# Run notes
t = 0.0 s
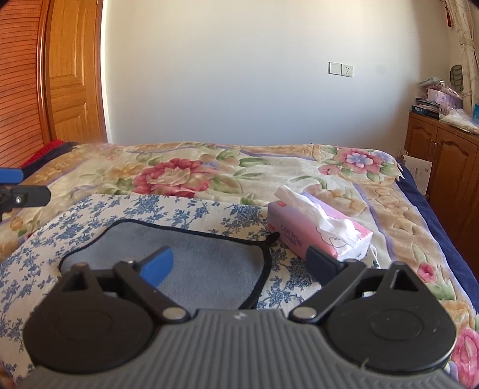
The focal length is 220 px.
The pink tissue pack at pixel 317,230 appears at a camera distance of 29 cm.
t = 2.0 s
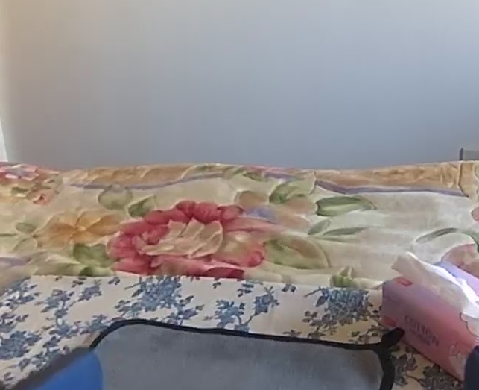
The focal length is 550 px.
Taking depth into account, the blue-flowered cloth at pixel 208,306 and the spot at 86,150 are 158 cm apart.
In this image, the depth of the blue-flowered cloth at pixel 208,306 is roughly 64 cm.
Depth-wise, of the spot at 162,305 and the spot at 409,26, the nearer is the spot at 162,305.
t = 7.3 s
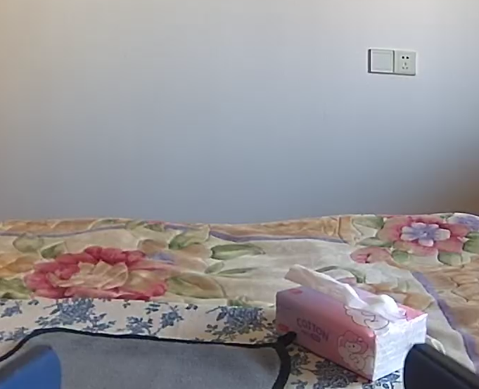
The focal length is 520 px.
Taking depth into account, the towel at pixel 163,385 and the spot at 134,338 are 12 cm apart.
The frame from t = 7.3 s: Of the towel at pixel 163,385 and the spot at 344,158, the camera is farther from the spot at 344,158.
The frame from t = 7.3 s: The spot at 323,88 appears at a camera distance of 180 cm.
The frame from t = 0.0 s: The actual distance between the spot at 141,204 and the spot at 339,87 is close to 145 cm.
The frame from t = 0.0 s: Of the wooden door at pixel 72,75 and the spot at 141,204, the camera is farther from the wooden door at pixel 72,75.
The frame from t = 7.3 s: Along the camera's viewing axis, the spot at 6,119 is 190 cm out.
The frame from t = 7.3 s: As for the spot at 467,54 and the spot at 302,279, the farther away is the spot at 467,54.
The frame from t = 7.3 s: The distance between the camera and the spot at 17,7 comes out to 181 cm.
